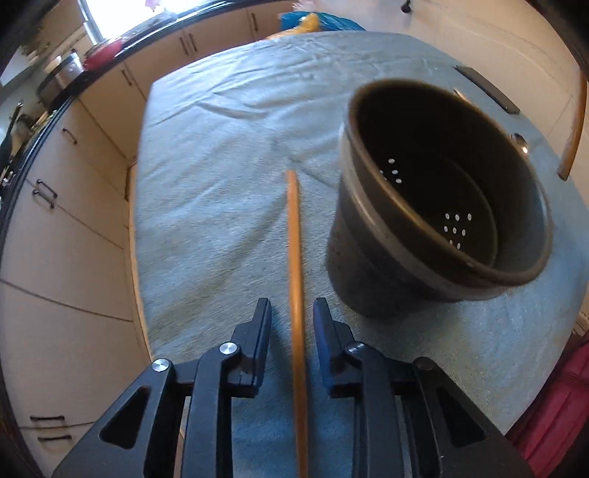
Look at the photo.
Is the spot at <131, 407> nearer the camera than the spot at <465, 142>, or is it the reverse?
the spot at <131, 407>
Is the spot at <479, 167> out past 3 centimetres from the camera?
yes
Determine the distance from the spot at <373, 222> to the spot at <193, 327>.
13.1 centimetres
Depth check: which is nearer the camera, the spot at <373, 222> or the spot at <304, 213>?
the spot at <373, 222>
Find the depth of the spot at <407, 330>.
11.9 centimetres
